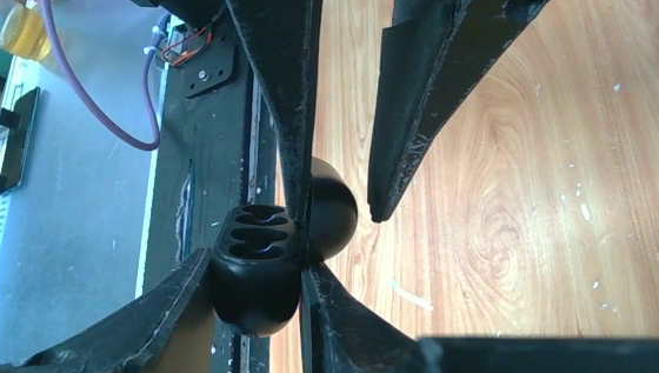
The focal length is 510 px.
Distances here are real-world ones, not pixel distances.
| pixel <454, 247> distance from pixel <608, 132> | 10 cm. |
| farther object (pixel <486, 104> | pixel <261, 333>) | Pixel <486, 104>. |
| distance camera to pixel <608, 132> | 28 cm. |
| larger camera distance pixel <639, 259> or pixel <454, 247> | Pixel <454, 247>. |
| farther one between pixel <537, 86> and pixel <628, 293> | Pixel <537, 86>. |
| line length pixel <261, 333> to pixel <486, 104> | 25 cm. |
